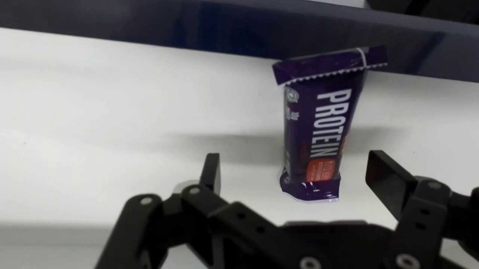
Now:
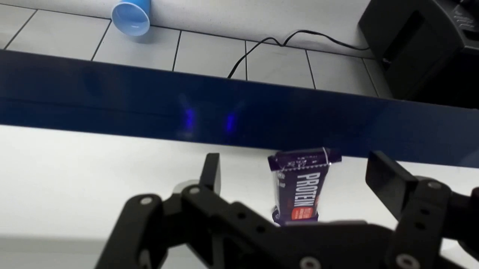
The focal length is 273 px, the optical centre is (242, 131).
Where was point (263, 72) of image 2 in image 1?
hidden
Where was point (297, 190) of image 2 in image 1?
[315, 126]
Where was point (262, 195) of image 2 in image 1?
[265, 147]
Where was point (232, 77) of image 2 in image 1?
hidden
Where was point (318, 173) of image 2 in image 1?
[348, 90]
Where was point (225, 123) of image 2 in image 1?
[210, 28]
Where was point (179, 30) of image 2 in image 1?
hidden
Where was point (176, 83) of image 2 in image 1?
out of view
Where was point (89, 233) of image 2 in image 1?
[53, 215]
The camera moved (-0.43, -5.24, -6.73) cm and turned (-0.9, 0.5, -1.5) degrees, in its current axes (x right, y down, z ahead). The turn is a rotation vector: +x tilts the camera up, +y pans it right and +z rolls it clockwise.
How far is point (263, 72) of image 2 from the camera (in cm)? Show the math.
Match in image 1: hidden, so can't triangulate
Estimated depth ≈ 79.5 cm
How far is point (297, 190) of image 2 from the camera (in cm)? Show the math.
Match in image 1: (315, 126)
Lens distortion: small
With the camera's turn undone = (315, 126) rotated by (0.9, -0.5, 1.5) degrees = (313, 124)
Parallax in y = 124 - 190 = -66 px
Pixels from centre = 124 - 131 = -7 px
Depth = (focal length · move down - pixels from centre · move ahead) / parallax = (273 · (-5.24) - (-7) · (-6.73)) / (-66) = (-1430.52 - 47.11) / (-66) = -1477.63 / (-66) = 22.4 cm
